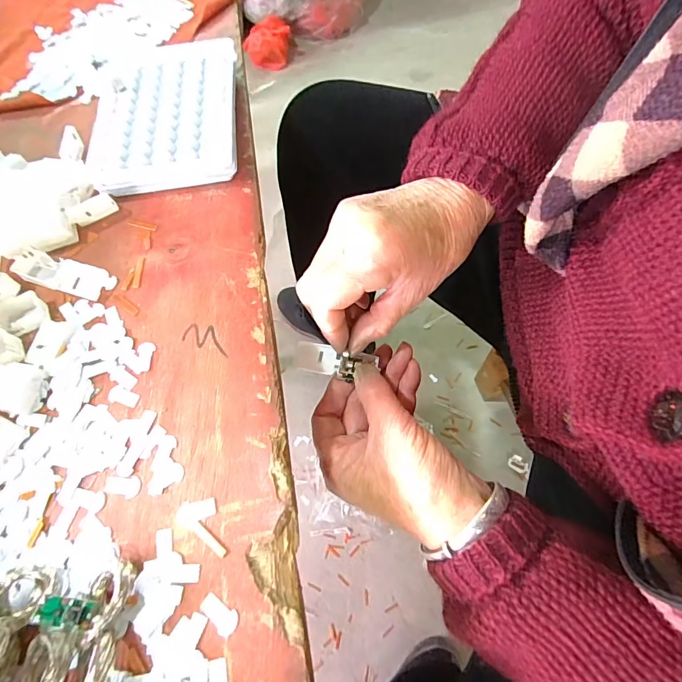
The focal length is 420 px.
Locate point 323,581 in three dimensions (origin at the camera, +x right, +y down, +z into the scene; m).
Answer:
(-0.028, 0.376, 0.651)

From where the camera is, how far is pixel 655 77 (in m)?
0.143

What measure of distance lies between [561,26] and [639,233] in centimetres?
15.6

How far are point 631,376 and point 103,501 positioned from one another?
0.254 meters

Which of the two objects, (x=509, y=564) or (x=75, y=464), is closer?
(x=509, y=564)

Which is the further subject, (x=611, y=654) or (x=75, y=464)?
(x=75, y=464)

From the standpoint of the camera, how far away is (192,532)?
192mm

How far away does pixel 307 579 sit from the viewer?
2.133ft

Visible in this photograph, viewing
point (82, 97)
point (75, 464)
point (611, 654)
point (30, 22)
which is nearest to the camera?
point (611, 654)

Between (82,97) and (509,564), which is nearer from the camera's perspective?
(509,564)

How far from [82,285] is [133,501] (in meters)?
0.135

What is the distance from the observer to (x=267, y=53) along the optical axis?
1.148 metres

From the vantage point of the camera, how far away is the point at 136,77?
31.2cm

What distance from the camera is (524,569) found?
0.189 meters

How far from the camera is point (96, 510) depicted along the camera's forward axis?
0.199 m

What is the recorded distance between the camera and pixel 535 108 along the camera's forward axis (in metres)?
0.243

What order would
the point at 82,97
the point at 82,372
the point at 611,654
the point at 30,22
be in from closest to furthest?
the point at 611,654 < the point at 82,372 < the point at 82,97 < the point at 30,22

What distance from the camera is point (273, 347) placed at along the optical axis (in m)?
0.228

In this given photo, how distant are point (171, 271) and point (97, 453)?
111mm

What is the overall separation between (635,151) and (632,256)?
4.8 centimetres

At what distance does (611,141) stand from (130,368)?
24.6 cm

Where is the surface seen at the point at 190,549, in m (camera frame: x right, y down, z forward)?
(-0.068, 0.094, 0.188)

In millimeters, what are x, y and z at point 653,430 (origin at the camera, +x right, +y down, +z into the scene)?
(129, 37, 172)
